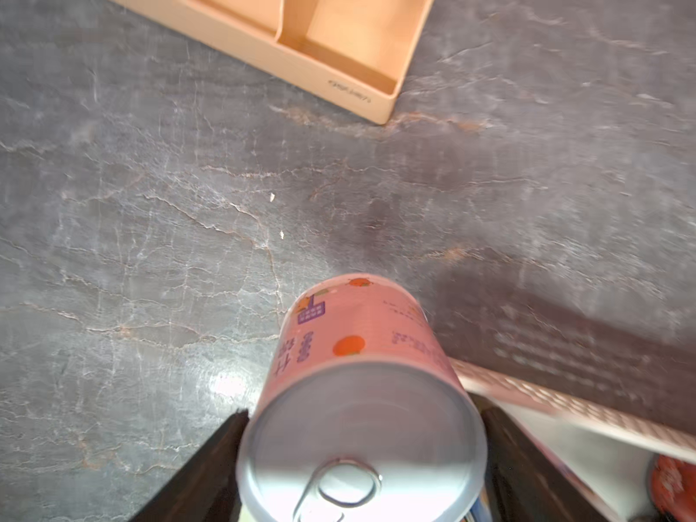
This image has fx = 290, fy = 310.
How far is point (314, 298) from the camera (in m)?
0.12
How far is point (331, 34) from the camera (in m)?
0.23
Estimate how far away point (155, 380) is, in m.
0.23
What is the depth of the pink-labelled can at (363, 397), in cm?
7.8
